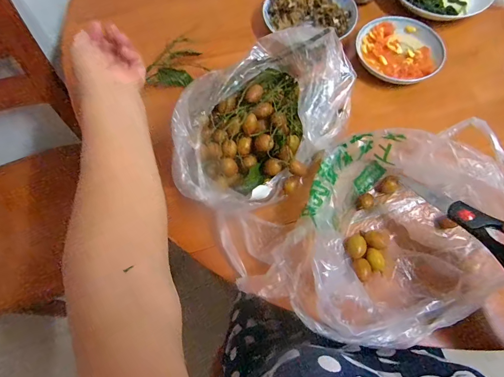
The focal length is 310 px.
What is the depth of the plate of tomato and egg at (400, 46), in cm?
55.3
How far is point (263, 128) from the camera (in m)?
0.35
